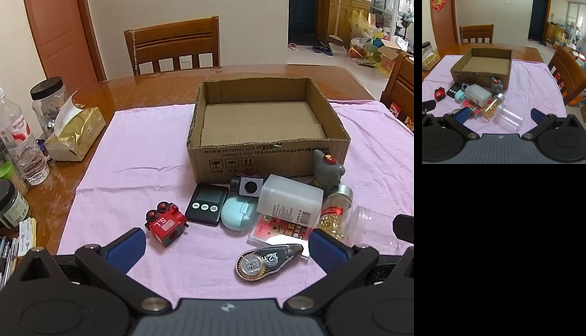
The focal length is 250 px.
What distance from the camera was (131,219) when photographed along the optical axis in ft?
1.23

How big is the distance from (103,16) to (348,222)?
2424 millimetres

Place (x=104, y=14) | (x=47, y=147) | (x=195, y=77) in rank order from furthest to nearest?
(x=104, y=14) → (x=195, y=77) → (x=47, y=147)

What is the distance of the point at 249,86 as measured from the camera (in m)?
0.54

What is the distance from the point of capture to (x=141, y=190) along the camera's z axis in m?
0.41

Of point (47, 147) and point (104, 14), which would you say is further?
point (104, 14)

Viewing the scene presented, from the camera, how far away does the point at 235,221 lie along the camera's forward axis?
330 millimetres

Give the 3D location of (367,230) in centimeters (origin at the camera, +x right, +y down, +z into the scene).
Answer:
(23.4, 9.2, 30.4)

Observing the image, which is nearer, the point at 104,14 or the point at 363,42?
the point at 104,14

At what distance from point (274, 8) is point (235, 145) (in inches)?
80.97

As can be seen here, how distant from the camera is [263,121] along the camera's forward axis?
0.50m

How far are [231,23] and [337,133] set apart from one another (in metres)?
1.97

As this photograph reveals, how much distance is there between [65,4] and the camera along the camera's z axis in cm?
148.3

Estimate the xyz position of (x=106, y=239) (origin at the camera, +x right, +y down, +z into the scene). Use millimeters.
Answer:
(-156, 108, 350)

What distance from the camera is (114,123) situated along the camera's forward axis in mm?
586

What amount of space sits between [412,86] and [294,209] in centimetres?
60.1

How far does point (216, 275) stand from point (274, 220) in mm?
111

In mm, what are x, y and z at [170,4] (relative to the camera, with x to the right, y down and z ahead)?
(-347, -1401, 1810)

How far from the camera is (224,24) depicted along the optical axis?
6.377 feet

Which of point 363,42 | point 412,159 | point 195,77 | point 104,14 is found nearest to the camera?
point 412,159

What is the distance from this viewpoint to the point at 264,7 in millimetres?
1803

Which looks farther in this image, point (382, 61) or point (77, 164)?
point (382, 61)

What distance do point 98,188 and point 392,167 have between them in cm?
55.3
